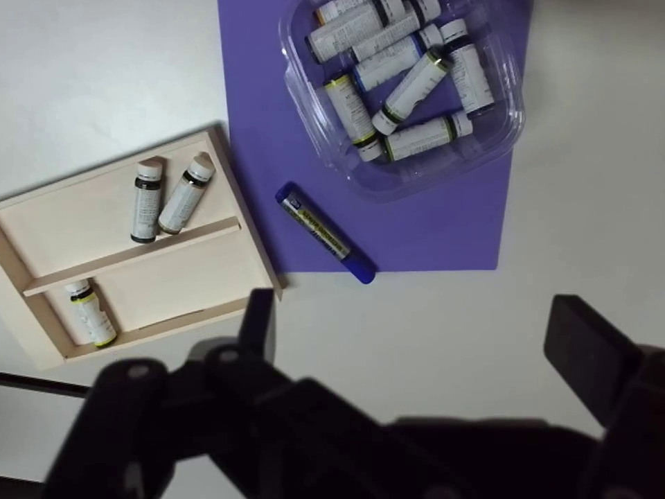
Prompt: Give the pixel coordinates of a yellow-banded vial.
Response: (x=93, y=317)

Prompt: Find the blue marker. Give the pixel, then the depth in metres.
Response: (x=327, y=233), 0.486 metres

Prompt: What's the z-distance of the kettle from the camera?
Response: I'd need a view that shows the kettle, and this one doesn't.

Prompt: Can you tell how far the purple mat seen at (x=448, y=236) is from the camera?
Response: About 0.506 metres

